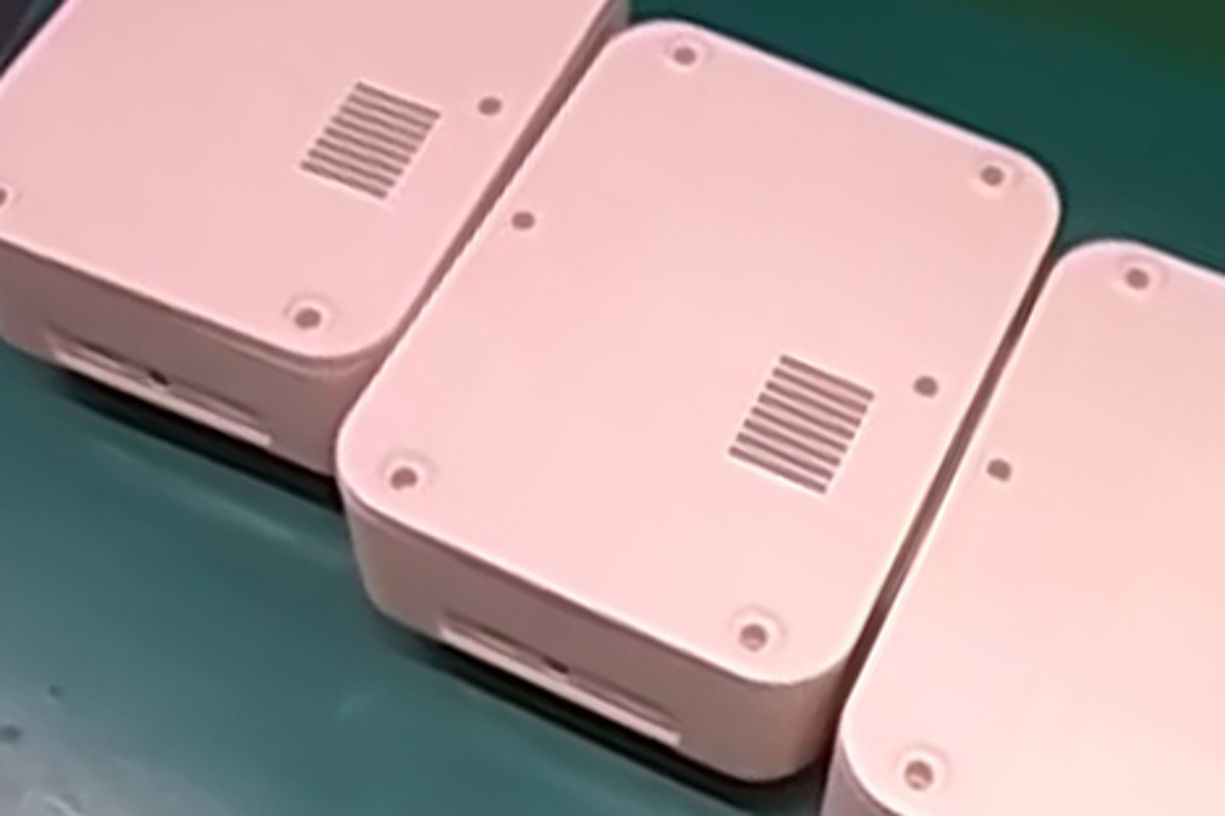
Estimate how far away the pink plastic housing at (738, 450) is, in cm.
39.5
